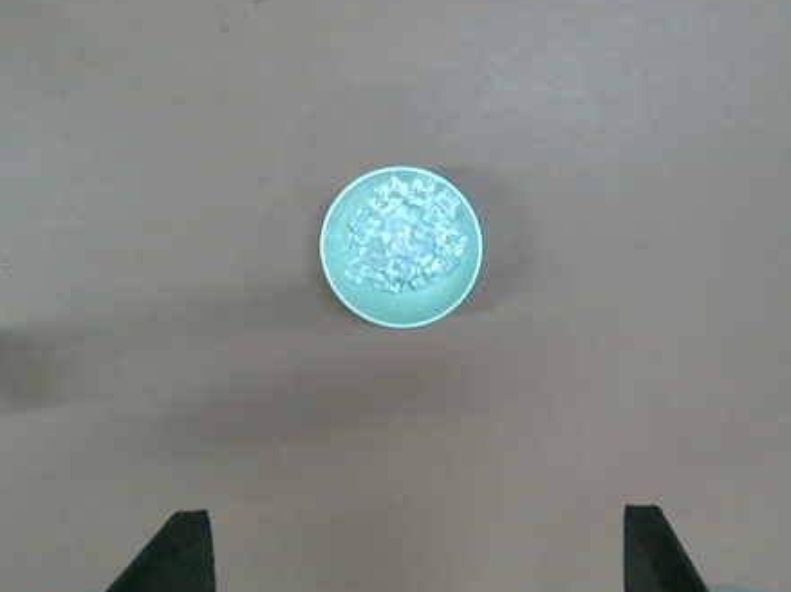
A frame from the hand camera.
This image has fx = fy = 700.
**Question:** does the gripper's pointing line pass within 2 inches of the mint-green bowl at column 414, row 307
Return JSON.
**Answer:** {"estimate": true}

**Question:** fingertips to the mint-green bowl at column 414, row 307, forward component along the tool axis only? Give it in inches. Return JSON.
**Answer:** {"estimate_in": 17.5}

